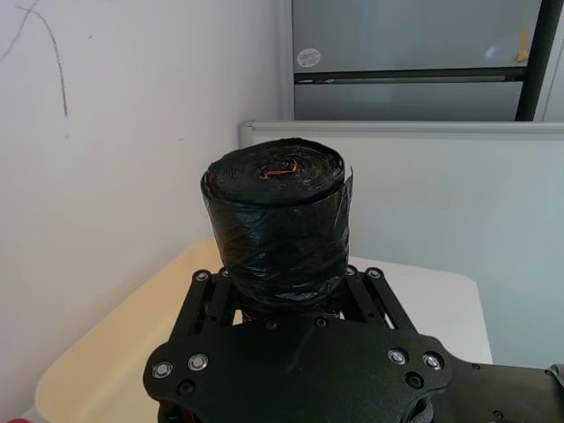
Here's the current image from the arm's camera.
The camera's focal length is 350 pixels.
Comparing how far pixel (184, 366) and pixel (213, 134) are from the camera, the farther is pixel (213, 134).
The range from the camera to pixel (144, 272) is 55.7 cm.
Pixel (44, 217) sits 39.1 cm from the camera.
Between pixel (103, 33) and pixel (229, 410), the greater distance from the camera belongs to pixel (103, 33).
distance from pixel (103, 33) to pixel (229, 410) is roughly 50.0 cm
